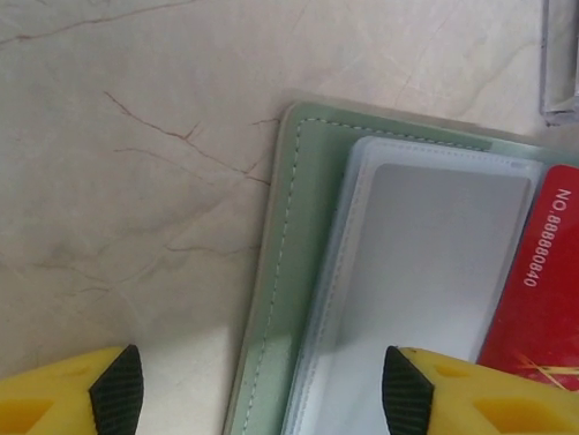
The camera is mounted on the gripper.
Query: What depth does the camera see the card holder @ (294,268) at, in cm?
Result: 10.1 cm
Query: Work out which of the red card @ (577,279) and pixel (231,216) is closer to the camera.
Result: pixel (231,216)
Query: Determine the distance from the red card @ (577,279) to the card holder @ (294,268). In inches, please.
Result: 2.9 in
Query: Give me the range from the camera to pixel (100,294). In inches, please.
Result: 3.3 in
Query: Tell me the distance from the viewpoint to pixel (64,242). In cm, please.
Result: 7.9 cm
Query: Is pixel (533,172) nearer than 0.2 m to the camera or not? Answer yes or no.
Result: yes
